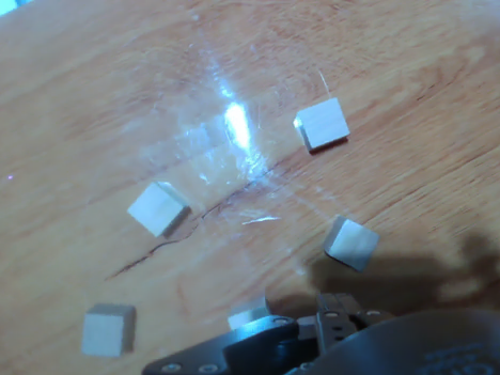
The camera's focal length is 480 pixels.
Q1. More than 2 centimetres wide: is that true of the small pale block seen at <319, 121>? Yes or no?
A1. yes

Q2. What distance separates the small pale block seen at <319, 121> from the camera? Measure in centimeters. Tell me briefly.
A2. Its depth is about 35.1 centimetres.

Q3. Determine whether the cube seen at <109, 318> is narrower than 2 centimetres. Yes or no?
A3. no

